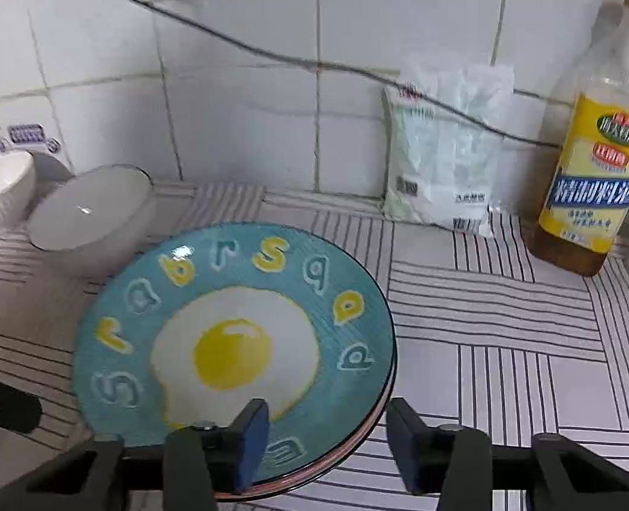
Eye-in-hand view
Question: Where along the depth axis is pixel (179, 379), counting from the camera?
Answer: 25.8 cm

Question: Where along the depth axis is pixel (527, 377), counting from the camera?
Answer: 27.9 cm

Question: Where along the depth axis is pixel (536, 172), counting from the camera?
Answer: 38.6 cm

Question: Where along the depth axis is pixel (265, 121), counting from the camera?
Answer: 41.1 cm

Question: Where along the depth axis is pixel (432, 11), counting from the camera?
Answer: 31.5 cm

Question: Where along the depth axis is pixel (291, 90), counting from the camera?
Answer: 38.6 cm

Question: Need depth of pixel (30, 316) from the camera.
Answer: 32.7 cm

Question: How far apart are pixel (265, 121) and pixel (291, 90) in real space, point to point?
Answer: 4.2 cm

